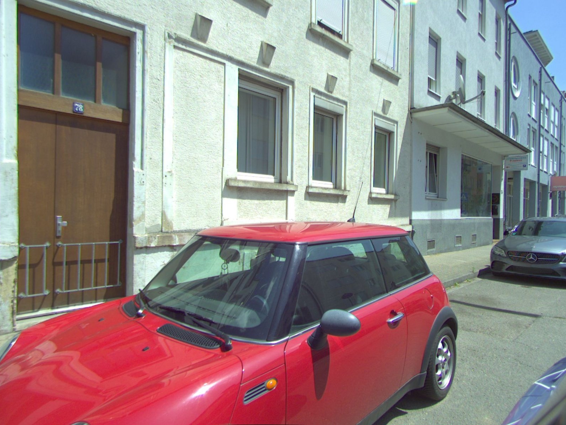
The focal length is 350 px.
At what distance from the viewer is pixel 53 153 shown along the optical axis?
4147 mm

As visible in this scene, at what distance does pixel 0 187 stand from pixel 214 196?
9.17 feet

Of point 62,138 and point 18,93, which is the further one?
point 62,138

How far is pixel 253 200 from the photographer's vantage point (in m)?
6.20

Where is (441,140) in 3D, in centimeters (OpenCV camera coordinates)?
(512, -225, 1169)

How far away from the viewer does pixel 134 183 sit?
464 centimetres

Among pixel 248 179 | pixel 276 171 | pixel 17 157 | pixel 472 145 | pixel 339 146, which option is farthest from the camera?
pixel 472 145

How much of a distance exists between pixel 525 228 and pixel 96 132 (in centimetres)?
1100

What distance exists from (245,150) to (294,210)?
150 centimetres

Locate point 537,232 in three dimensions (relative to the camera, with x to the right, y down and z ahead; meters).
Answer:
(6.13, 0.47, 8.86)

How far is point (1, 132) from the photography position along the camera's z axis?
3.62 m

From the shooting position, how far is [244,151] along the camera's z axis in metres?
6.86

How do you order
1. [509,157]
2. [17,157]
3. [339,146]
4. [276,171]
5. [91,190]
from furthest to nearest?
1. [509,157]
2. [339,146]
3. [276,171]
4. [91,190]
5. [17,157]

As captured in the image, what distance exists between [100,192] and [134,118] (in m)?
1.07

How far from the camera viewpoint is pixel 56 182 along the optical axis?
4.17 meters

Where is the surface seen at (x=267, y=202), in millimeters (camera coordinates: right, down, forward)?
(-288, -182, 6430)

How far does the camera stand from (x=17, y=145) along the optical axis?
386cm

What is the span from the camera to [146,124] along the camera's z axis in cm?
474

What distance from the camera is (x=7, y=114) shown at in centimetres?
369

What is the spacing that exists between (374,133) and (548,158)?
864 inches

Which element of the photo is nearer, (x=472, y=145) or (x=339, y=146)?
(x=339, y=146)

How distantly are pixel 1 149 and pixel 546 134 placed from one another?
29486 mm
